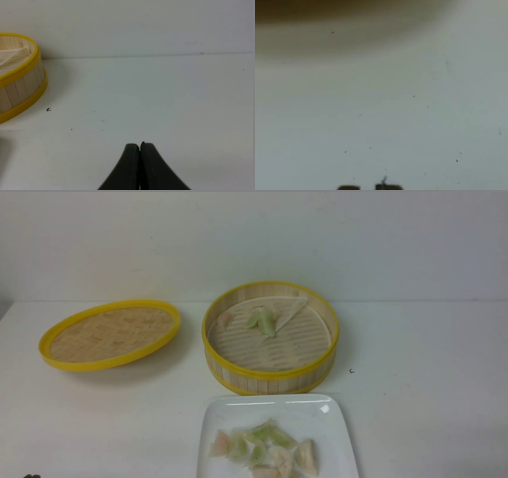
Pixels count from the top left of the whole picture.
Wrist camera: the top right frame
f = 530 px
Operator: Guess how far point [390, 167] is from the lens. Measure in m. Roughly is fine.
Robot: 0.30 meters.
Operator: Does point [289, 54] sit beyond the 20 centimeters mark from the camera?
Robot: Yes.
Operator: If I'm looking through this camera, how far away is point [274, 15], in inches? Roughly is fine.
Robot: 17 inches.
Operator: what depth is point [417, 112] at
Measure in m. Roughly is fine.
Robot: 0.34 meters.
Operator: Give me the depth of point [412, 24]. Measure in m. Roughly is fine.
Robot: 0.42 meters.
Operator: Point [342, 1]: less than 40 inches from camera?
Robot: Yes.
